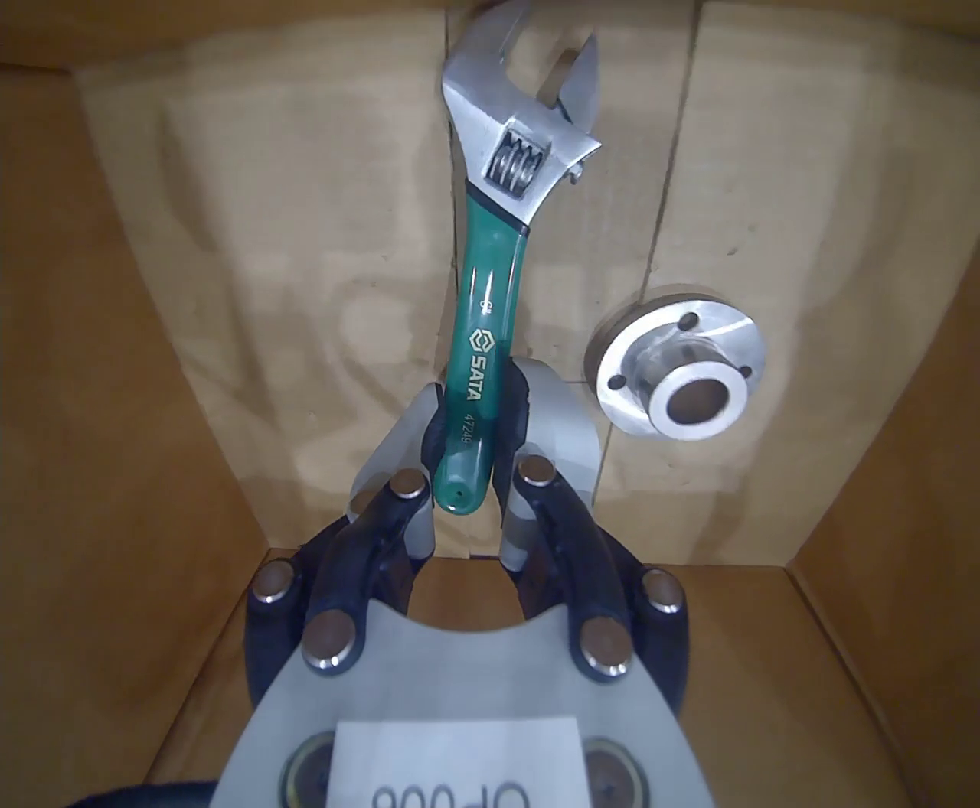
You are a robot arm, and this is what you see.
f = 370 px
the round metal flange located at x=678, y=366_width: 0.06 m
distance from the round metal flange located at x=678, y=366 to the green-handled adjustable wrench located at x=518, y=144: 0.08 m
